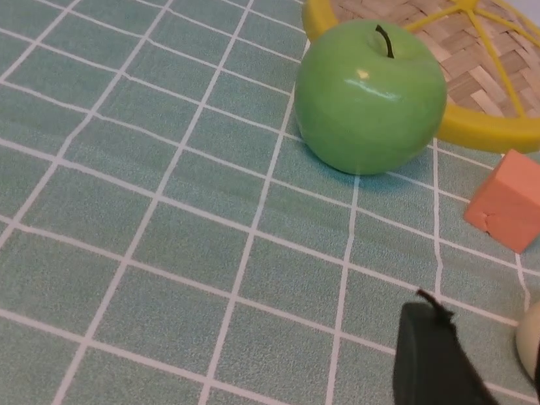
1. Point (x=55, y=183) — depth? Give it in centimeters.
Approximately 26.4 centimeters.
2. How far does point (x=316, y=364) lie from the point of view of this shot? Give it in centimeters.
It's 24.2 centimeters away.
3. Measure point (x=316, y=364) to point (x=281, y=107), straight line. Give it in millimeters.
167 millimeters
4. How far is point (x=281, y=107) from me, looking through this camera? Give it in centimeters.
Somewhere near 35.4 centimeters.
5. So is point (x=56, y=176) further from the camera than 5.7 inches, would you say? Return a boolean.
True
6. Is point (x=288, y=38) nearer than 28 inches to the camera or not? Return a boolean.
True
